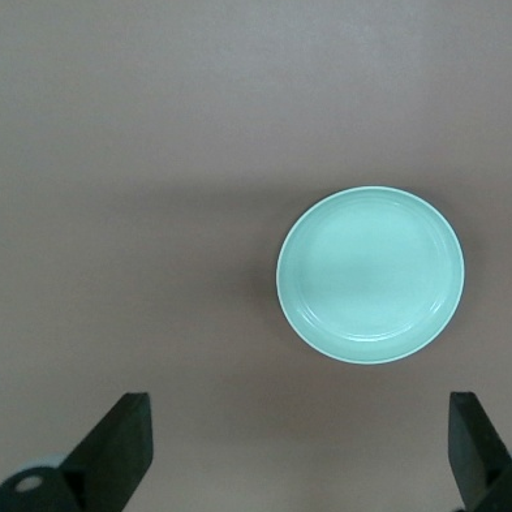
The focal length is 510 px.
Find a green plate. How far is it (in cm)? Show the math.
Pixel: (371, 259)
Endpoints: (278, 274), (463, 274)
Apparent size = 463 − 278 = 185 px
Real size ≈ 19.5 cm
Depth = focal length × real size ÷ apparent size = 510 × 19.5 ÷ 185 = 53.8 cm
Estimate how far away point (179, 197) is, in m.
0.53
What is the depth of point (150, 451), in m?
0.15
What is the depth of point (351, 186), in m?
0.53
